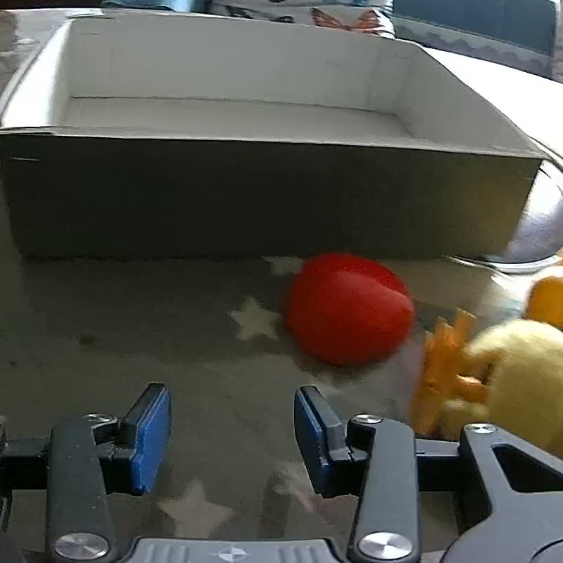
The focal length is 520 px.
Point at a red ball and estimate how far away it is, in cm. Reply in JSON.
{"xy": [349, 311], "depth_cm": 22.5}
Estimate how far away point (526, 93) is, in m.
0.579
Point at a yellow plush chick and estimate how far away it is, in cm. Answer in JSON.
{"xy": [547, 393], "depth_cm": 16.8}
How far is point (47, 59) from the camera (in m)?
0.286
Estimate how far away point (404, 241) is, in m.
0.270
